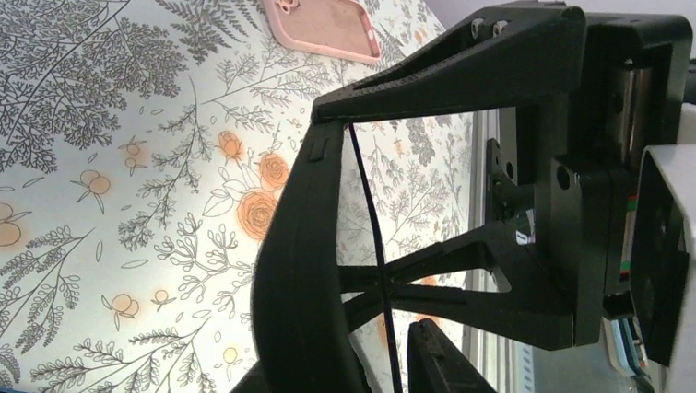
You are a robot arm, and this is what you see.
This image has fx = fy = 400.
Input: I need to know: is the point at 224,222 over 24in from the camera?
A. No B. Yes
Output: A.
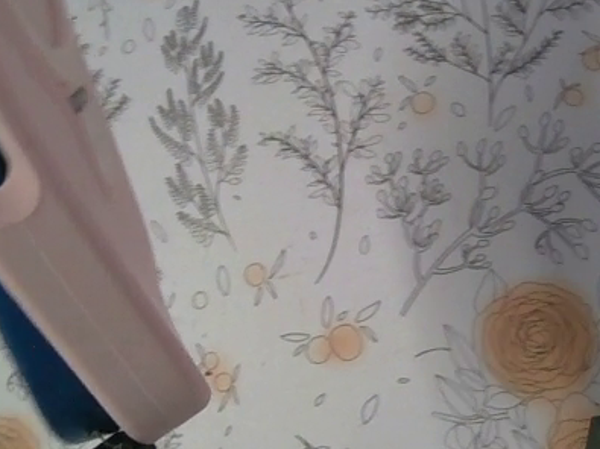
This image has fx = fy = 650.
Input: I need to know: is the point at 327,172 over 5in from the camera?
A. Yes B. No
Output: A.
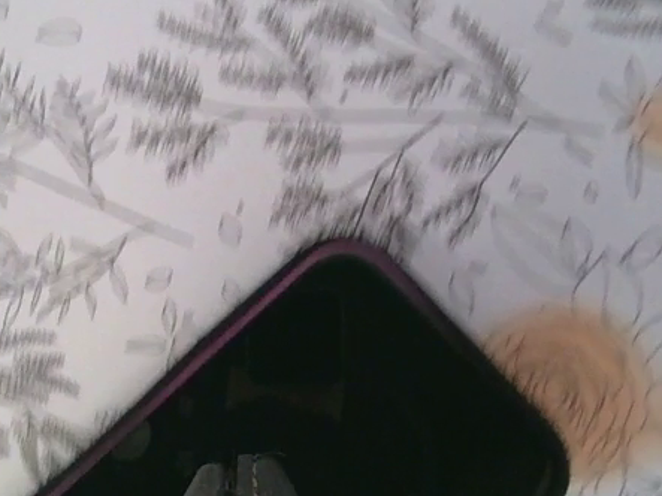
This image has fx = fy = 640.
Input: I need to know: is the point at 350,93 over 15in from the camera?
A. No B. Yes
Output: A.
